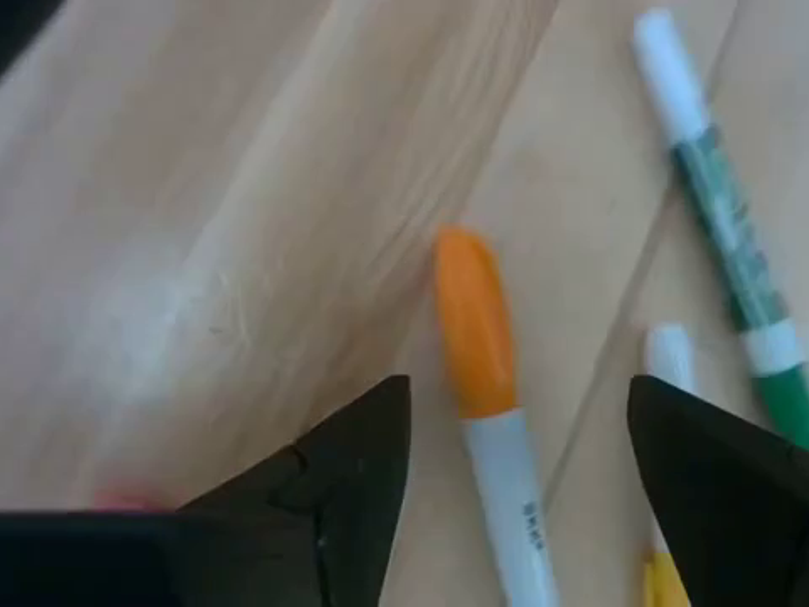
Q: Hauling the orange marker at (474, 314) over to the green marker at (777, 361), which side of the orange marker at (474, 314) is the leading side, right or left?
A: right
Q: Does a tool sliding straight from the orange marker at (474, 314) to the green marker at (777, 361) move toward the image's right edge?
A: yes
